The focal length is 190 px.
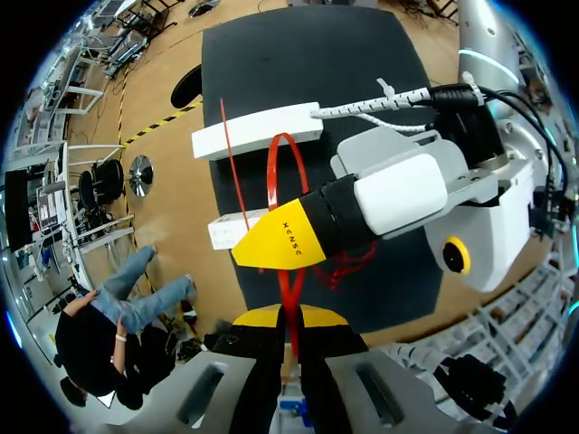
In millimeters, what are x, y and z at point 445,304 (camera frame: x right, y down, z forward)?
(1526, 811, 1347)

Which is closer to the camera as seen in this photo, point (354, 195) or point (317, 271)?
point (354, 195)

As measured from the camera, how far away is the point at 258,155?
463mm

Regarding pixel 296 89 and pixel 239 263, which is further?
pixel 296 89

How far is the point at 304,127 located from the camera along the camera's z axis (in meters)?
0.337

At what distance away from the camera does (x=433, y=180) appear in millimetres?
48

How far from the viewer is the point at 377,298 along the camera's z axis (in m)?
0.542

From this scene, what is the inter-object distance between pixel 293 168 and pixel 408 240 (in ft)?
1.262

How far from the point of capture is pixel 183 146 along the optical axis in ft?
3.975

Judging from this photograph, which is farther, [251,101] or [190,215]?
[190,215]

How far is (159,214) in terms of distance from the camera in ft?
4.467

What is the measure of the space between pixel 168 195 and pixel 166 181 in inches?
4.85

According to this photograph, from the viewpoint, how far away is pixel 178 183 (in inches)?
50.64

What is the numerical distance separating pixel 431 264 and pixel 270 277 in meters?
0.522

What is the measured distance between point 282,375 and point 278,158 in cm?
135.4

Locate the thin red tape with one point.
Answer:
[289,301]

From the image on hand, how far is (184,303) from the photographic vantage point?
1571 mm

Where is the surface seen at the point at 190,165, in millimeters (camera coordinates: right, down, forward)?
(-775, -441, 1245)
